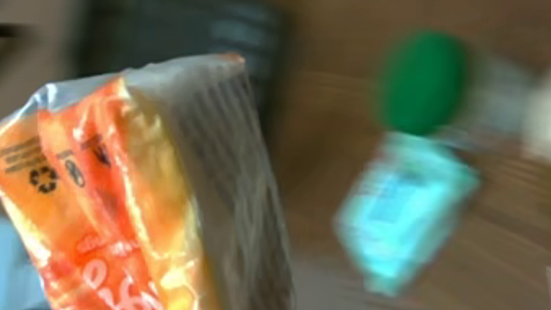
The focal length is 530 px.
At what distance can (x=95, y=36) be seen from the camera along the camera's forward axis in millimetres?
586

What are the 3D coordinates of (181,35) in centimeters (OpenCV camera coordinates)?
(-11.1, -14.0, 63.4)

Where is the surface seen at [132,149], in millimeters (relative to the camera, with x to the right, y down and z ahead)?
(-20, -1, 74)

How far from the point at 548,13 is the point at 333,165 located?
0.854 ft

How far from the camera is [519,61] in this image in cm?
38.2

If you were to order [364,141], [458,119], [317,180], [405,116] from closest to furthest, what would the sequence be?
[458,119]
[405,116]
[364,141]
[317,180]

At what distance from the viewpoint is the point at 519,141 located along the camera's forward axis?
14.39 inches

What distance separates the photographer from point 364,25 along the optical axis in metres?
0.578

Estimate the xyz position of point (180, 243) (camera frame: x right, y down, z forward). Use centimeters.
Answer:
(-1.4, 1.3, 7.5)

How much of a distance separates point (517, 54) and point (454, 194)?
0.108 metres

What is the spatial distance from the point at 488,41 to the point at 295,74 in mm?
326

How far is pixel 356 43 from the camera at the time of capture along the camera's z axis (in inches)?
23.11

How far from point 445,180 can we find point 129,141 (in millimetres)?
346

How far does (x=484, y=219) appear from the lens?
0.375 metres

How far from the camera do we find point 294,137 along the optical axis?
0.674 metres

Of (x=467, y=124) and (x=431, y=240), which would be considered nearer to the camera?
(x=467, y=124)

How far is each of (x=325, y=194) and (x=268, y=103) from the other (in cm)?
18.5

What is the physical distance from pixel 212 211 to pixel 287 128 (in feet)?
2.025

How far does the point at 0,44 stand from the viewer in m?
0.451

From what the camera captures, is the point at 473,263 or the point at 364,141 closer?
the point at 473,263

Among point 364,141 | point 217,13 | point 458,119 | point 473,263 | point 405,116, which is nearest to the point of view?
point 458,119

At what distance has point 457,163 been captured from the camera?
15.35 inches

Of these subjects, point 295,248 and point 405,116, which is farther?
point 295,248
